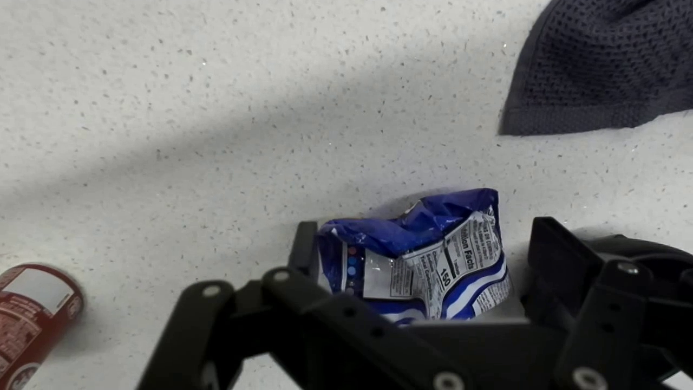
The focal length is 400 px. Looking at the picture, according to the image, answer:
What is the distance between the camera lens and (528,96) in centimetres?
24.4

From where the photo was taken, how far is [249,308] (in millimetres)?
112

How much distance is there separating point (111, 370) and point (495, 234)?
1.015 feet

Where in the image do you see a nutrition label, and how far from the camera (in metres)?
(463, 258), 0.240 metres

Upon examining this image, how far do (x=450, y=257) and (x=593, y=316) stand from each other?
0.146 metres

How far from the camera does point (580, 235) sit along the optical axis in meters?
0.294

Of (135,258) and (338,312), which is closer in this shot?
(338,312)

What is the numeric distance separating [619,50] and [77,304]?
1.233 feet

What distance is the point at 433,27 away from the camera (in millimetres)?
223

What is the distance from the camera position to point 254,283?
0.400 feet

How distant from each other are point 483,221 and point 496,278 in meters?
0.043

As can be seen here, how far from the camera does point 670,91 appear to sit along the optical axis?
0.789 ft

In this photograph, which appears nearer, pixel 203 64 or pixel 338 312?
pixel 338 312

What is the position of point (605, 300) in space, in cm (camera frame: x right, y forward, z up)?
(6.2, 9.6, -2.6)

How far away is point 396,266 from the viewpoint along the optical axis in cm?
22.8

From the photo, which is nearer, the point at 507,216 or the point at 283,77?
the point at 283,77

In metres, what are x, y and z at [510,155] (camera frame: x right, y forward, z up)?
(0.106, 0.261, 0.026)

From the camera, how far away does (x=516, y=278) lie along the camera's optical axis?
1.008 feet
